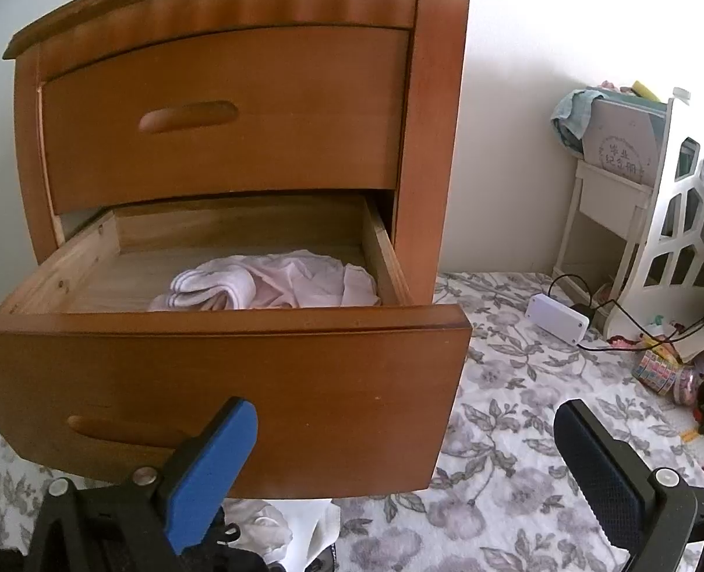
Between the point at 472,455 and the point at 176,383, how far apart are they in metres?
0.342

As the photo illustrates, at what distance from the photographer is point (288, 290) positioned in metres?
0.304

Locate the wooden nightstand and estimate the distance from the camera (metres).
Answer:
(431, 117), 0.275 metres

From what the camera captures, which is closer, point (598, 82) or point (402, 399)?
point (402, 399)

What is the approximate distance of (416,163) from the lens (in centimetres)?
29.6

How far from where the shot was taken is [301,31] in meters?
0.239

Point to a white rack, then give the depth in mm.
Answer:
(676,216), 445 mm

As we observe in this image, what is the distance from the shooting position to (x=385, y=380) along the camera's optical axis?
0.520 ft

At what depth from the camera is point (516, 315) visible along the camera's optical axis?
24.01 inches

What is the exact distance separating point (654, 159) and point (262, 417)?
2.225 ft

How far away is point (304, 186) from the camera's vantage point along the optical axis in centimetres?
30.9

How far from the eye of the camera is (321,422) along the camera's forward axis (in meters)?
0.170

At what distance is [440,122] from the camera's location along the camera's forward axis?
27.7cm

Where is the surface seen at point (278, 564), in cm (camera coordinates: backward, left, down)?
(-21.4, 6.7, 21.5)

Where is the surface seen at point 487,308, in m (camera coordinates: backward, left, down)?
(-0.631, -0.251, 0.042)

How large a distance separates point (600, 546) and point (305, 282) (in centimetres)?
41.3

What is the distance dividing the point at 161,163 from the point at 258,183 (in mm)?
99

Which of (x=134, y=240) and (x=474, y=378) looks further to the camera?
(x=474, y=378)

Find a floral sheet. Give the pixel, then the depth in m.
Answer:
(513, 525), 0.279 m

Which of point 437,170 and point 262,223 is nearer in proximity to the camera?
point 437,170
